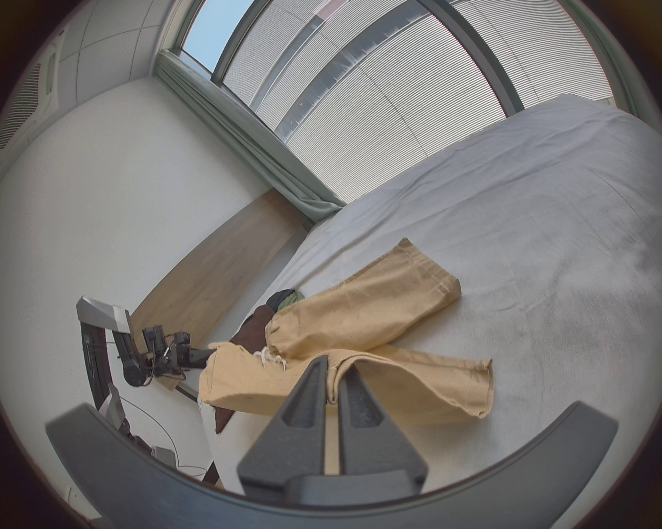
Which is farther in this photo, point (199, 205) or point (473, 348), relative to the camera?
point (199, 205)

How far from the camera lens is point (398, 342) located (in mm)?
240

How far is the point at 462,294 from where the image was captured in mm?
219

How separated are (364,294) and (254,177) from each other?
141.9cm

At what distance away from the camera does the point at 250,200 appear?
49.03 inches

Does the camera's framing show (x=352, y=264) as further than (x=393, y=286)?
Yes

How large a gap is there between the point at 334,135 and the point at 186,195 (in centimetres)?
106.1

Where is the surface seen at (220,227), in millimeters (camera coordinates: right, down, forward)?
(-701, -241, 1019)

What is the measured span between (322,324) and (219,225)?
105.7cm

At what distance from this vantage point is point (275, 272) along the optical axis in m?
1.186

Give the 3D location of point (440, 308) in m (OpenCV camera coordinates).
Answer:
(0.150, 0.059, 0.216)

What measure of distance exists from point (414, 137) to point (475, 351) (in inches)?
45.70

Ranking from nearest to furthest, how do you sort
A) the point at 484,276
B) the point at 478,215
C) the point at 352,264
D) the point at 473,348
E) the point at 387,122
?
the point at 473,348 < the point at 484,276 < the point at 478,215 < the point at 352,264 < the point at 387,122

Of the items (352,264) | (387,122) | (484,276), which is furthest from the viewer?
(387,122)

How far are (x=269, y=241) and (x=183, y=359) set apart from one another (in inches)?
38.77

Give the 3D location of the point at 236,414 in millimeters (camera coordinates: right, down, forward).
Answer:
(-249, 399, 352)

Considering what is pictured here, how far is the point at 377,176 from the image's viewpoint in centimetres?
111.0

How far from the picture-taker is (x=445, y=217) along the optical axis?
14.50 inches

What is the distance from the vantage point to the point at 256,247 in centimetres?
113.8

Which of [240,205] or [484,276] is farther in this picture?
[240,205]

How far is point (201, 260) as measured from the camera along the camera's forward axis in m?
0.891

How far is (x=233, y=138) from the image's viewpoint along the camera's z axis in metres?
1.103

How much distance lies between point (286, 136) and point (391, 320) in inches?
55.10
